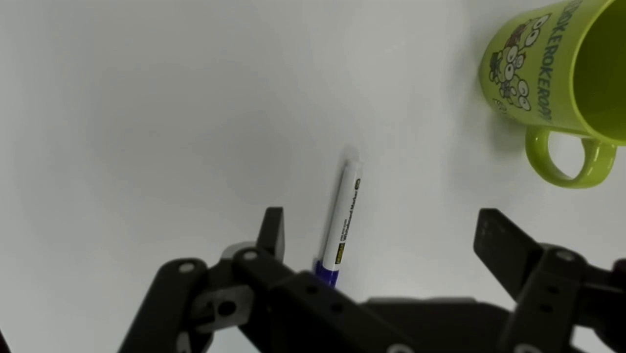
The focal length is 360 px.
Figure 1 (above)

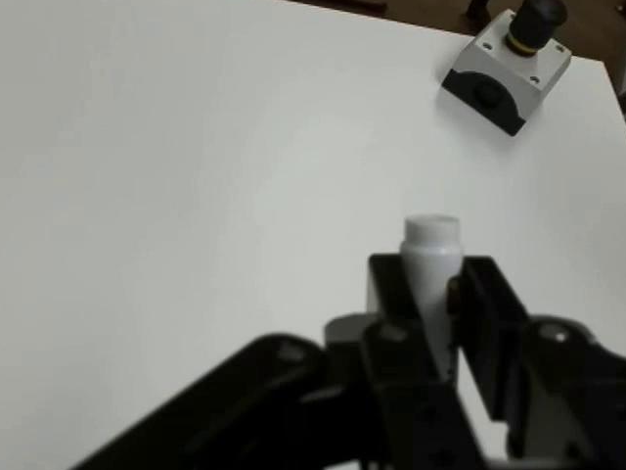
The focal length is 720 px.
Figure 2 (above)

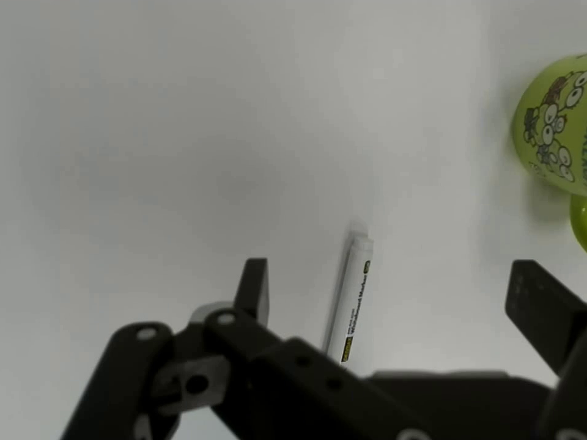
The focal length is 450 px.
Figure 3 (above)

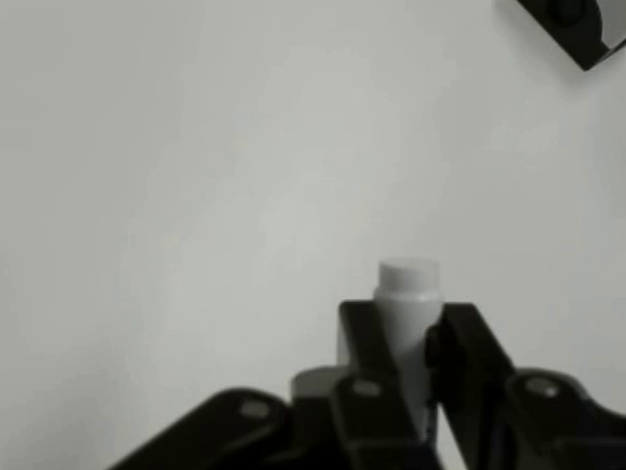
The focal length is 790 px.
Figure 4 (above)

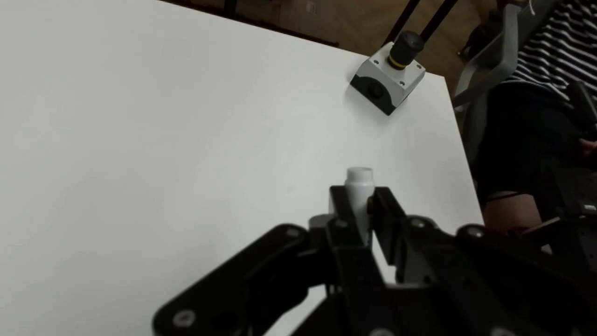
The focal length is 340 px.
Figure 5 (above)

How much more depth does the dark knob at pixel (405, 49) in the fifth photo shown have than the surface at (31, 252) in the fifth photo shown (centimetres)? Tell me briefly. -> by 16.3 cm
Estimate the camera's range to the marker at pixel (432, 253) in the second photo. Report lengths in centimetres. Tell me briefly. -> 16.5 cm, roughly.
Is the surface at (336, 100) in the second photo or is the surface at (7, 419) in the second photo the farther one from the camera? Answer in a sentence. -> I think the surface at (336, 100) in the second photo.
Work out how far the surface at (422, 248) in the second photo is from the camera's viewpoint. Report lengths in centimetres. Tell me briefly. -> About 16.6 cm from the camera.
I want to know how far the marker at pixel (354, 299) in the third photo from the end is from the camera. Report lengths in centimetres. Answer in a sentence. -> I'd estimate 30.0 cm.
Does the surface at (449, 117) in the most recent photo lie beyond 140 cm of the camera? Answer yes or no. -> no
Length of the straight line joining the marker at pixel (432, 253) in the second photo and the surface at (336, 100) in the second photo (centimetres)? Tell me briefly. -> About 44.2 cm, straight-line.
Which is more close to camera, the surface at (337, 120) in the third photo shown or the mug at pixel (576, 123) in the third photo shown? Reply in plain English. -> The mug at pixel (576, 123) in the third photo shown, I think.
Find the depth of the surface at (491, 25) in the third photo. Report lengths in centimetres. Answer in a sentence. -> It's roughly 26.3 cm from the lens.
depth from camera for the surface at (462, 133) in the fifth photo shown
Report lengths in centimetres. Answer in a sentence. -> The camera is 103.9 cm from the surface at (462, 133) in the fifth photo shown.
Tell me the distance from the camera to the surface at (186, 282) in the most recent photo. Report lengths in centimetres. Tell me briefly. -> 32.7 cm from the camera.
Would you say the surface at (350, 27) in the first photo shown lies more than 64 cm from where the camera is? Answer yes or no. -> no
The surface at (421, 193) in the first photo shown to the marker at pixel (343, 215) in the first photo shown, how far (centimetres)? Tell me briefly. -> Somewhere around 6.8 cm.
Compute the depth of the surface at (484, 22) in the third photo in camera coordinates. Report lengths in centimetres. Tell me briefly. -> Approximately 26.2 cm.
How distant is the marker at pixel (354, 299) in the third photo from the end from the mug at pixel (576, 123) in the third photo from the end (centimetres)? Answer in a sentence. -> They're about 16.4 cm apart.
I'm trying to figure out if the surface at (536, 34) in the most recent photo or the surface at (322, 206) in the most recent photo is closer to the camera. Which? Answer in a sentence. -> The surface at (322, 206) in the most recent photo is the nearer one.
